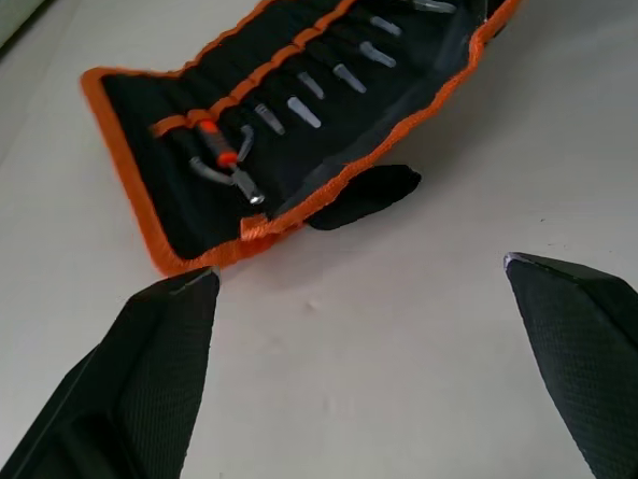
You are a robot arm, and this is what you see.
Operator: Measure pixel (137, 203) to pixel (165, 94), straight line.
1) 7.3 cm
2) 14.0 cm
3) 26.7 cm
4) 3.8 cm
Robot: 1
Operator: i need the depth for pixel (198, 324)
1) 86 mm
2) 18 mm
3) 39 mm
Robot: 1
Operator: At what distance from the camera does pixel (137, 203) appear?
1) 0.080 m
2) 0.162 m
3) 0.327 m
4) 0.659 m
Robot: 2
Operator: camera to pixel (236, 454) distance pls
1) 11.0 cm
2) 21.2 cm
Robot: 1
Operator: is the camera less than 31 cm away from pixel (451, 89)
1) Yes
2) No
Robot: 1
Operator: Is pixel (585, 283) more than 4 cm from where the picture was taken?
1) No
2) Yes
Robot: 2
